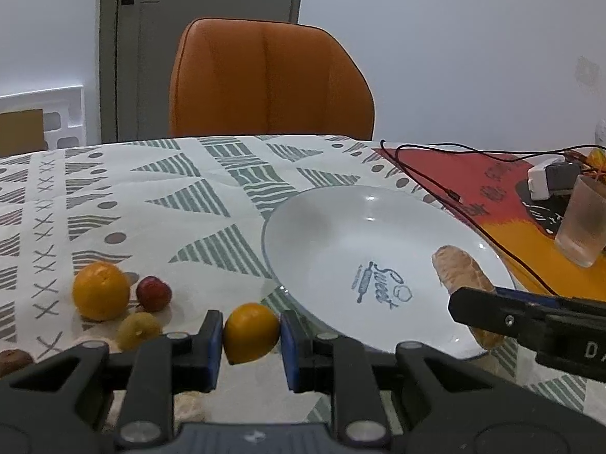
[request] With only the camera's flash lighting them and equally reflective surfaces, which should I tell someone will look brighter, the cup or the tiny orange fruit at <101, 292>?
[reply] The tiny orange fruit.
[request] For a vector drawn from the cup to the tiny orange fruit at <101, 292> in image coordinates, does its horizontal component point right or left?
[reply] Left.
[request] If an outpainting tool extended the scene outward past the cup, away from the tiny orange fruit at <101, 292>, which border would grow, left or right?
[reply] Right.
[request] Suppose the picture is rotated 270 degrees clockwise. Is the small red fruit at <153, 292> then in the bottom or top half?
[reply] Bottom.
